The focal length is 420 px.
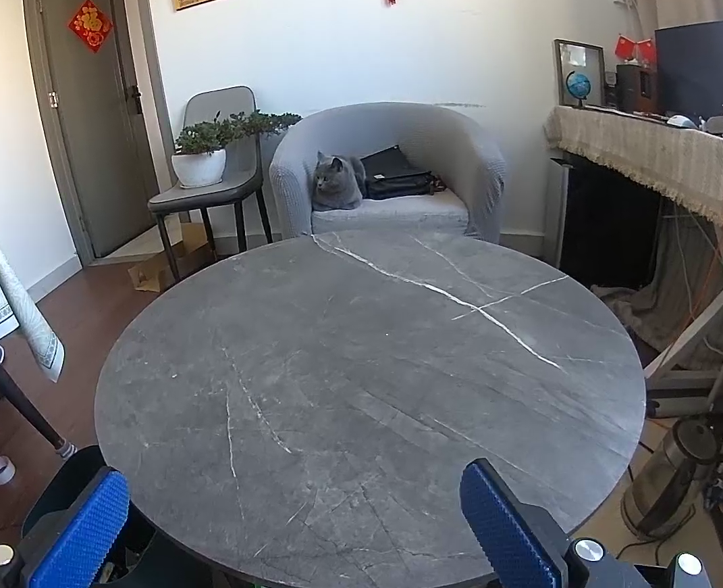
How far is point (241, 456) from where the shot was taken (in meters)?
0.227

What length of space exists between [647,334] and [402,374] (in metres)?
1.348

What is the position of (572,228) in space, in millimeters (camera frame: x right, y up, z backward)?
(847, 280, -1495)

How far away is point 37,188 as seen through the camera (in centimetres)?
177.1

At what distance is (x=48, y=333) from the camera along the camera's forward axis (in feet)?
2.128

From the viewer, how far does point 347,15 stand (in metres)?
1.467

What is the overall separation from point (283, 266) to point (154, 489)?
1.054 feet

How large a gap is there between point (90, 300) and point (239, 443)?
6.324 ft

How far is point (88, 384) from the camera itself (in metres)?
1.107

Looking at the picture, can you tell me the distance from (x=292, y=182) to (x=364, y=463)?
1.065 metres

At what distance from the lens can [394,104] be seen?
1.593 m

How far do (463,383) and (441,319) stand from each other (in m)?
0.088

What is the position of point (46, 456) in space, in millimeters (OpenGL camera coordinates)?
(-847, -426, -820)

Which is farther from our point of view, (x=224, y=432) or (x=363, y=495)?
(x=224, y=432)

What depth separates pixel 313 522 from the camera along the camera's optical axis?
0.611ft

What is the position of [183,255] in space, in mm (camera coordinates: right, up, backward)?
(-812, 192, -1794)

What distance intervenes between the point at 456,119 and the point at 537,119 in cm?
48.4

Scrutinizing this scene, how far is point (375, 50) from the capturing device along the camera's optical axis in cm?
153.4

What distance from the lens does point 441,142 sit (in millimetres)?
1418

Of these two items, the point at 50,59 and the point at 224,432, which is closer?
the point at 224,432

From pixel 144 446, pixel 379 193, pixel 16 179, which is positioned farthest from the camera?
pixel 16 179

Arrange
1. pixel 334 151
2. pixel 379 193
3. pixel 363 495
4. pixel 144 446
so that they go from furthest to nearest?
pixel 334 151 → pixel 379 193 → pixel 144 446 → pixel 363 495

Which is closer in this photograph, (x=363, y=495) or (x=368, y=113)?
(x=363, y=495)
